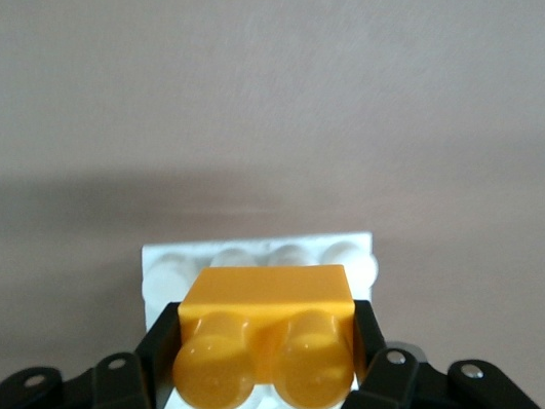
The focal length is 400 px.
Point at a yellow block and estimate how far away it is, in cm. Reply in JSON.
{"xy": [269, 325], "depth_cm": 14.1}
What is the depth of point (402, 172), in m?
0.240
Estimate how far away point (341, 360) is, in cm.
12.6
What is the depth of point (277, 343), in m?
0.138
